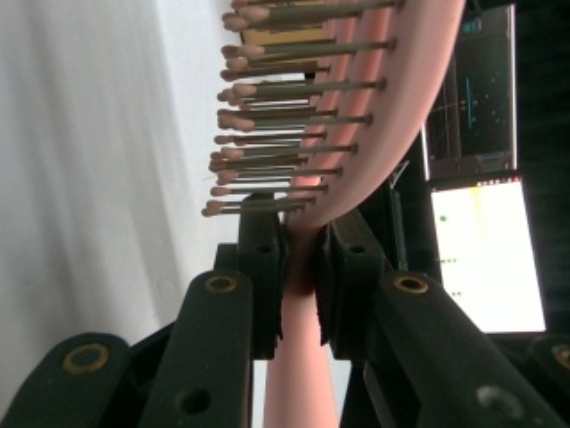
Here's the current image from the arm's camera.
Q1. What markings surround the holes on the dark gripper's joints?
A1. Brass-coloured rings

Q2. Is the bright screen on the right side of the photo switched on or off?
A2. The bright screen is switched on.

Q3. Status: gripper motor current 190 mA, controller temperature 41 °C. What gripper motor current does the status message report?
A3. The status message reports a gripper motor current of 190 mA.

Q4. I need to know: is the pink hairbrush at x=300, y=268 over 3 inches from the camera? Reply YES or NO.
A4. YES

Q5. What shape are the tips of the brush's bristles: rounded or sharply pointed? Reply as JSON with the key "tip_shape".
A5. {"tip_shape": "rounded"}

